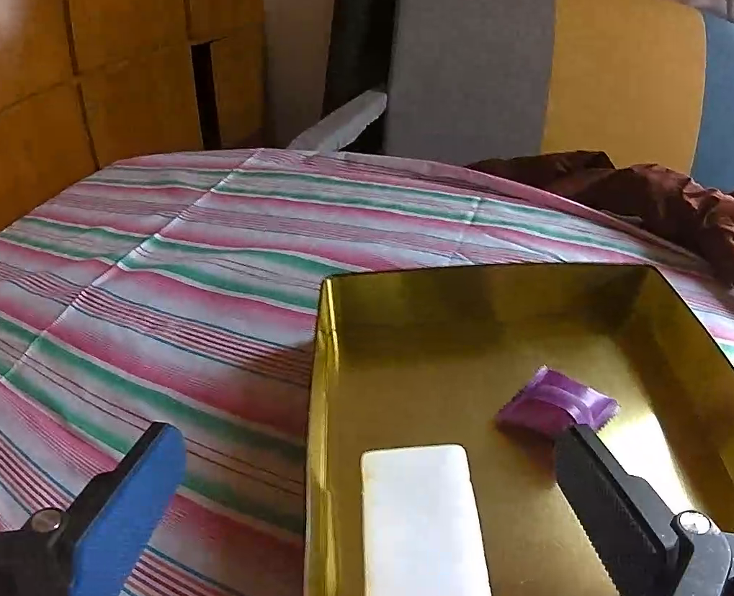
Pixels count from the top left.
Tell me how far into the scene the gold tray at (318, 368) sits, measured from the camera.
24.9 cm
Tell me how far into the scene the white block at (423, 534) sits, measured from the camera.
19.3 cm
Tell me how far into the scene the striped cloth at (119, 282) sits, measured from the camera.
39.5 cm
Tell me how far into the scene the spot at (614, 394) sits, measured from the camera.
28.1 cm
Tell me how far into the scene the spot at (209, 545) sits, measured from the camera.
20.5 cm
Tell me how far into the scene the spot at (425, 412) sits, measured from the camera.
27.9 cm
